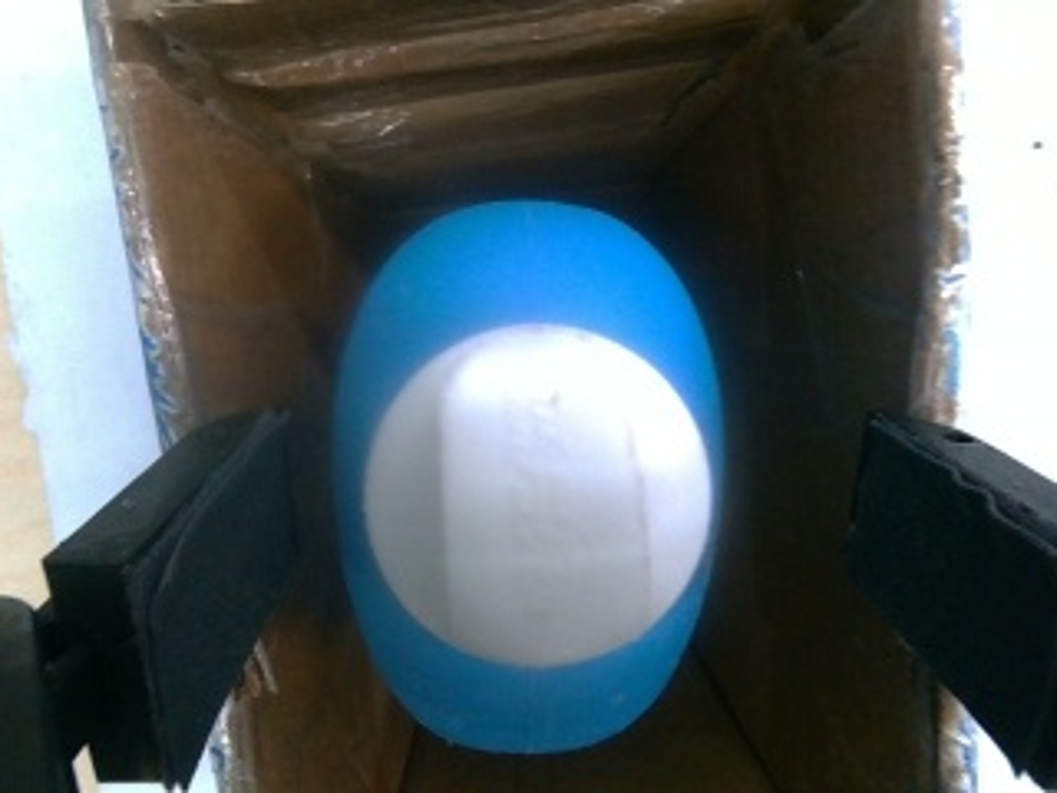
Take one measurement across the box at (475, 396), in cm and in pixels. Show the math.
Physical size ≈ 9.8 cm
Edges: (156, 396), (949, 396)
Size in pixels = 949 − 156 = 793 px
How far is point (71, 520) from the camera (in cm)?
26.9
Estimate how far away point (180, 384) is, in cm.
9.0
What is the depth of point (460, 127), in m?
0.159
